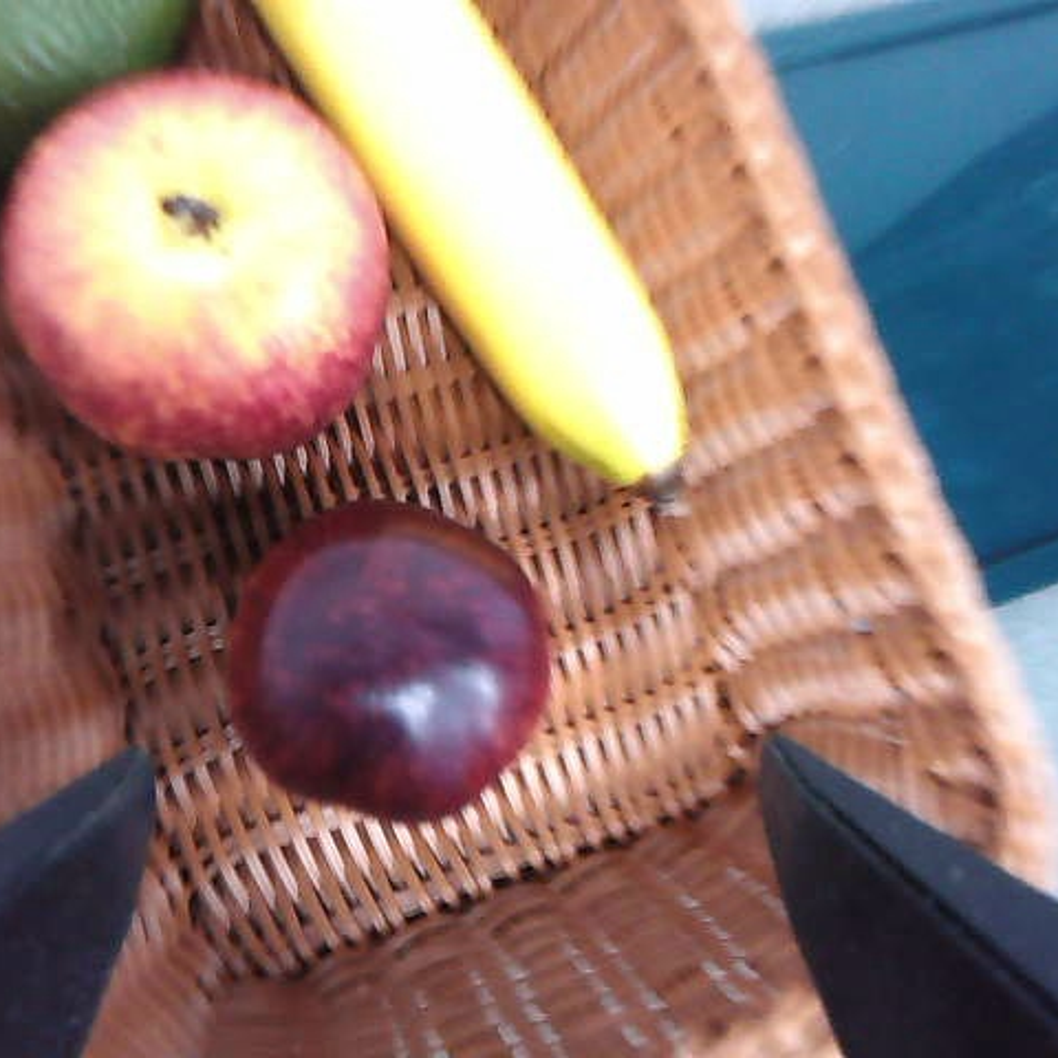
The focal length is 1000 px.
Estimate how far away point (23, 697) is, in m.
0.188
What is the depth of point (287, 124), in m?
0.175
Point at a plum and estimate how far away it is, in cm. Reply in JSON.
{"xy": [391, 657], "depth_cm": 16.7}
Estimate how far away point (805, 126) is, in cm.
27.1
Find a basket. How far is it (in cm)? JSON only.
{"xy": [843, 574], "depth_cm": 20.3}
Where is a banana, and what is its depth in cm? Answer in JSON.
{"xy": [479, 210], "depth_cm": 20.2}
